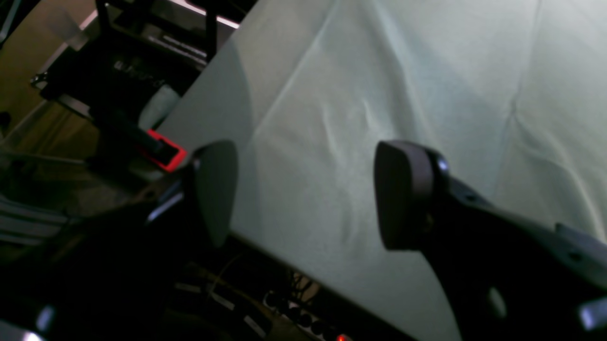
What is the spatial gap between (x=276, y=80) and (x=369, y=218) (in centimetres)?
19.3

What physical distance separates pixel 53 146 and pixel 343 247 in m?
1.529

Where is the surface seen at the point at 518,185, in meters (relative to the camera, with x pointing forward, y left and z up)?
(0.254, -0.209, -0.012)

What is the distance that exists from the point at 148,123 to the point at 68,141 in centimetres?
126.0

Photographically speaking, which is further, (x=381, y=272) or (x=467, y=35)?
(x=467, y=35)

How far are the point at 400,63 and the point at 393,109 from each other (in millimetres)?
64

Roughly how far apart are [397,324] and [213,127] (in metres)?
0.270

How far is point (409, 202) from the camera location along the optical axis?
7.9cm

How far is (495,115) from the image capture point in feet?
0.909

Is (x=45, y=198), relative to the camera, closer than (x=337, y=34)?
No

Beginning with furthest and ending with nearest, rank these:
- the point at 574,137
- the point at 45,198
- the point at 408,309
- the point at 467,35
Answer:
the point at 45,198, the point at 467,35, the point at 574,137, the point at 408,309

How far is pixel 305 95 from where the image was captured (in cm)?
30.0

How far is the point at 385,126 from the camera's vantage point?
28.1 centimetres

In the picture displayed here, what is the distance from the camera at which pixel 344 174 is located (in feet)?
0.872

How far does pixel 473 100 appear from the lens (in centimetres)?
28.4

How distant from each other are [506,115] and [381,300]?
0.236 m

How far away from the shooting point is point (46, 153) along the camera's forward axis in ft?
3.800

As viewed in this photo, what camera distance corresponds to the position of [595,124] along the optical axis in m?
0.270

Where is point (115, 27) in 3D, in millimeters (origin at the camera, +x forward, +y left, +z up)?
(912, 692, 523)

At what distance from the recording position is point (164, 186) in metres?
0.075

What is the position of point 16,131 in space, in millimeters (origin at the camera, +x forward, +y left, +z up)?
(1195, 1390, 196)

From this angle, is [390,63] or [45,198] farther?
[45,198]

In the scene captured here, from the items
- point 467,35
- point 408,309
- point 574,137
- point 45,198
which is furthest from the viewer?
point 45,198
